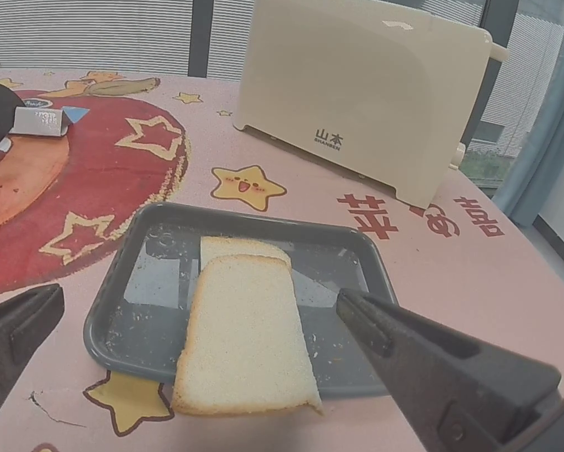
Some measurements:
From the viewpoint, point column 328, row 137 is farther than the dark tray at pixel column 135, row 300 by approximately 13.6 cm.
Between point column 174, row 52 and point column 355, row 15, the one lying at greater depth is point column 174, row 52.
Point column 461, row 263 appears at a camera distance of 23.7 cm.
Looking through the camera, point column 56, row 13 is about 74.0 cm away.
